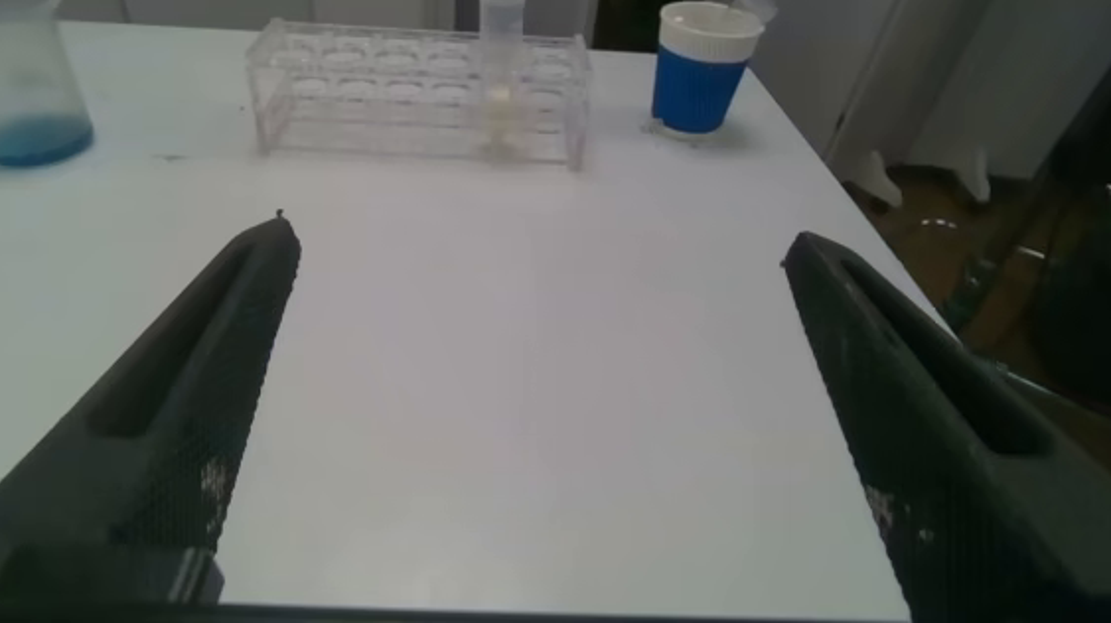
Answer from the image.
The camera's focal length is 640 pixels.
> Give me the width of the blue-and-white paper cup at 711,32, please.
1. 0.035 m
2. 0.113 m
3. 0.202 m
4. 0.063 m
4.
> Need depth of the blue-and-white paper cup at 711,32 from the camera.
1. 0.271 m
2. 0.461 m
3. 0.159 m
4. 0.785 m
2.
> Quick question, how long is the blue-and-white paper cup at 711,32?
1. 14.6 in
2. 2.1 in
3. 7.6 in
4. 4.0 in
4.
